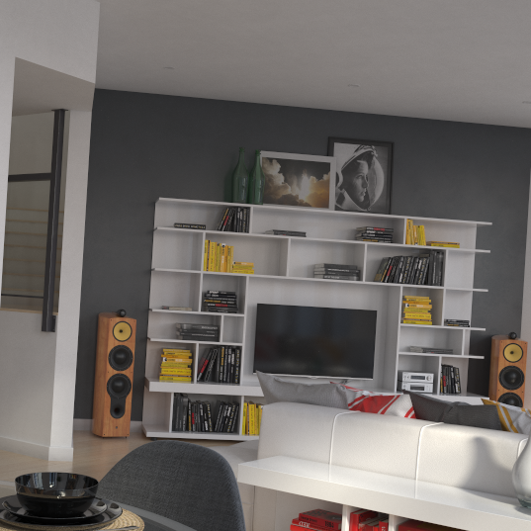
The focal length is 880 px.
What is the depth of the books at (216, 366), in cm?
767.4
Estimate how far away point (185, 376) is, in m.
7.625
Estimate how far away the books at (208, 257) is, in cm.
765.3
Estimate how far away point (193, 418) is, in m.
7.529
